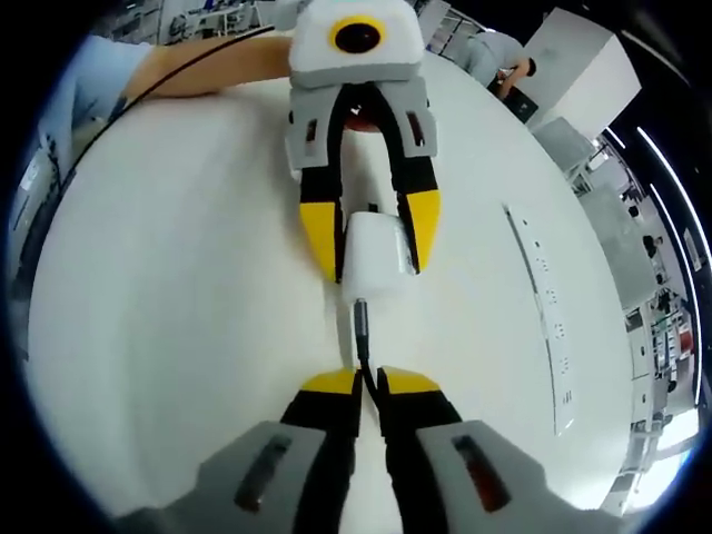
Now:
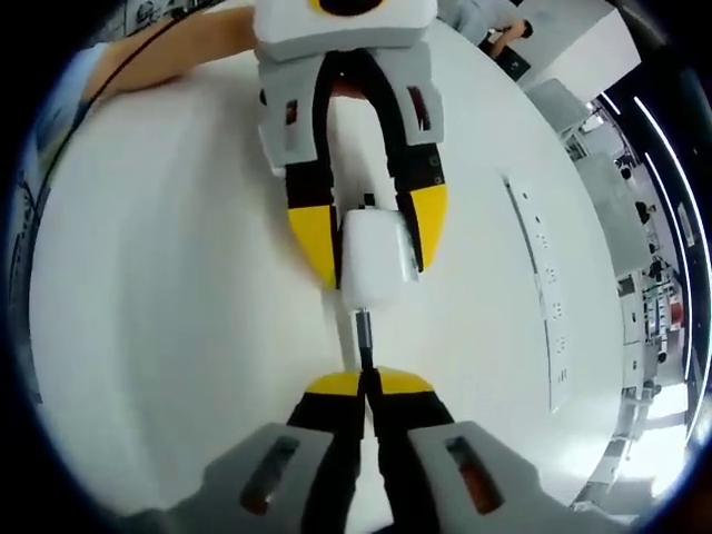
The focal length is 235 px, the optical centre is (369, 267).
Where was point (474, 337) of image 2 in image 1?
[472, 347]
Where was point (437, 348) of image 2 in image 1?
[435, 354]
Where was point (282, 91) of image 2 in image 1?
[305, 111]
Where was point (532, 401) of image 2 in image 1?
[535, 419]
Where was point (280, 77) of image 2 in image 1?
[306, 100]
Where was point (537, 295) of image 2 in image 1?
[538, 314]
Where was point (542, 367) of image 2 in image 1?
[545, 386]
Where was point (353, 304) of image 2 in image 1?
[352, 297]
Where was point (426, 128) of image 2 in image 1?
[421, 145]
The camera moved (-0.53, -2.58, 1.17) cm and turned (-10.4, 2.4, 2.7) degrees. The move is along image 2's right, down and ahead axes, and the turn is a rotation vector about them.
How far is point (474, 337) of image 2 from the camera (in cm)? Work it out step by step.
Same point in image 1: (472, 347)
Lens distortion: too large to triangulate
Estimated depth: about 16.2 cm
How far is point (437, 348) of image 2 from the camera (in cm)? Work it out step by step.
Same point in image 1: (435, 354)
Lens distortion: too large to triangulate
Estimated depth: about 14.9 cm
